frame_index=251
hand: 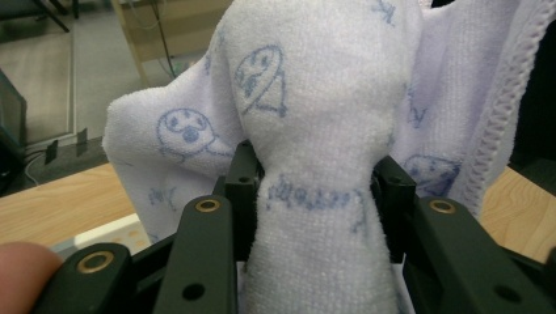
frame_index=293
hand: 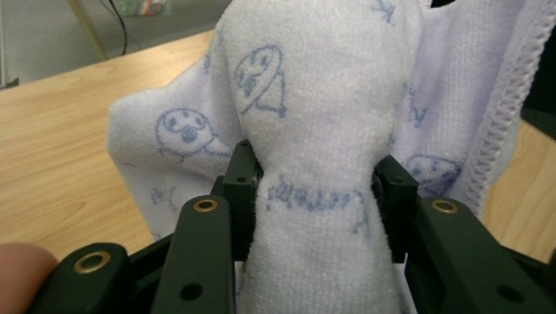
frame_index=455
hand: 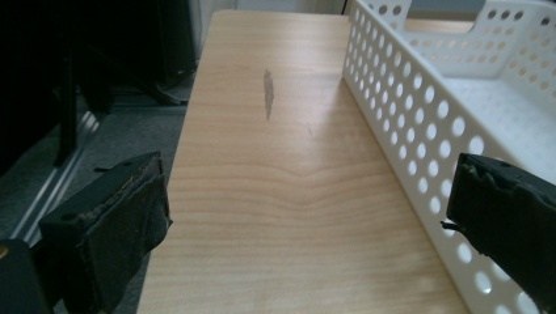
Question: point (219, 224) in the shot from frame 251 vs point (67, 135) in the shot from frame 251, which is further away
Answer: Point (67, 135) in the shot from frame 251, I'd say.

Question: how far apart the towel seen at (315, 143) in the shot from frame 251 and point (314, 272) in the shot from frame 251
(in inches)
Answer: About 1.3in.

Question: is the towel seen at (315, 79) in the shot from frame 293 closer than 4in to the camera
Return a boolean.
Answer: True

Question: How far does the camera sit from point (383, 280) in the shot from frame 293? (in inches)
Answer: About 2.8in from the camera.

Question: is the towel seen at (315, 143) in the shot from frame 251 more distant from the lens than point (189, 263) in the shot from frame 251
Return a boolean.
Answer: True

